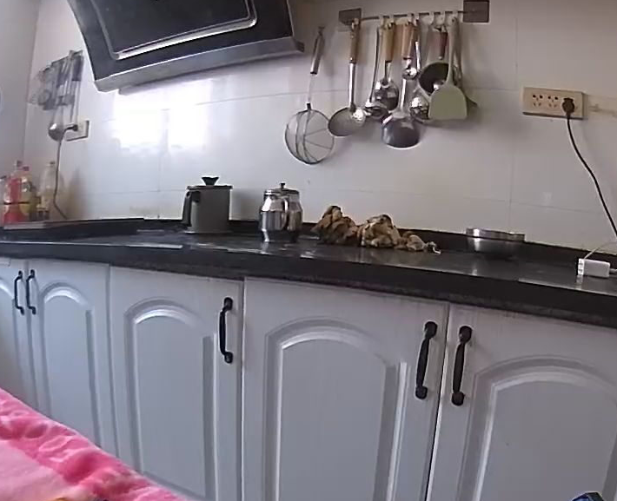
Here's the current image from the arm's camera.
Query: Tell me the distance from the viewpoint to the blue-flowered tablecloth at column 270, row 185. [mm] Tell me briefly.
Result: I can't see the blue-flowered tablecloth here.
Query: What distance is the black counter at column 512, row 287 from the camera at? [mm] Tell me briefly.
Result: Close to 750 millimetres.
